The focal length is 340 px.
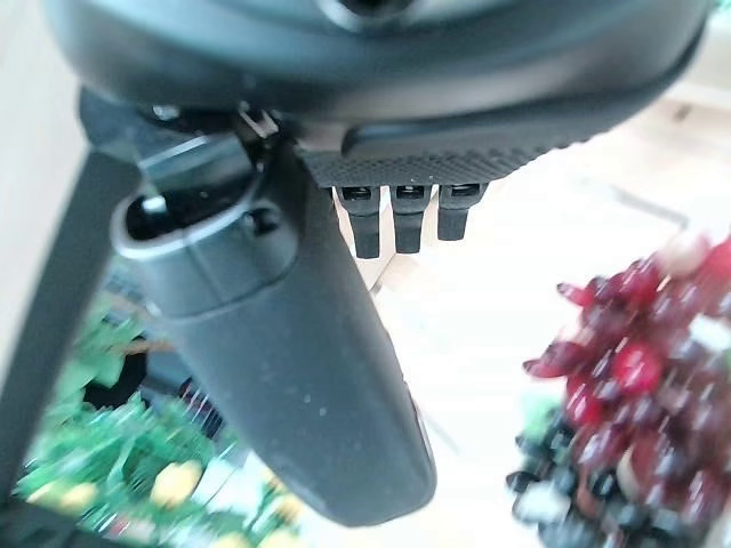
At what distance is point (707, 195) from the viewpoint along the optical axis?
220 mm

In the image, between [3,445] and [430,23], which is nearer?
[430,23]

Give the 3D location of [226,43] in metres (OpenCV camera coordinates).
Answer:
(-0.015, -0.027, 0.038)

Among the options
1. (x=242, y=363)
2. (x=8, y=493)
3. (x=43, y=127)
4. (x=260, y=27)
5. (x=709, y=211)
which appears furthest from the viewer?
(x=709, y=211)

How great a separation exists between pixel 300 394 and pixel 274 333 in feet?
0.048

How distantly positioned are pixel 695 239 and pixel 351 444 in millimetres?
230

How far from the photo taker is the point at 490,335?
0.306m

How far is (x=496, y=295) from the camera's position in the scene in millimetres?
309

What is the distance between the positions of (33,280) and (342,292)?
4.85 inches

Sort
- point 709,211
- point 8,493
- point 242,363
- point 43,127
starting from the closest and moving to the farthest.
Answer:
point 242,363 < point 43,127 < point 8,493 < point 709,211

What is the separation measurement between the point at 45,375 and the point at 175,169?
5.44 inches

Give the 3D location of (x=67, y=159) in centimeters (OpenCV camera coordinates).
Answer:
(-9.3, -3.9, 10.9)

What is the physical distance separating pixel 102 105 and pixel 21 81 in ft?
0.275

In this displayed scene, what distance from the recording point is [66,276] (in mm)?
123

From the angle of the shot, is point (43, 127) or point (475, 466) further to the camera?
point (475, 466)

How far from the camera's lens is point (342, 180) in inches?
3.59

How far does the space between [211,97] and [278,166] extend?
0.040 feet

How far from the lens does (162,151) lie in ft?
0.163

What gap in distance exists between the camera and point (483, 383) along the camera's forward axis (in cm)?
30.2

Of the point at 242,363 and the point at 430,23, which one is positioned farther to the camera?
the point at 242,363

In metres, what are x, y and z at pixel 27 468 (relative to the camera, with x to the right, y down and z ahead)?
(-0.149, 0.083, 0.150)

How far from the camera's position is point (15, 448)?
139mm

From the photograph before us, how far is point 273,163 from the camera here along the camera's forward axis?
5.3 cm
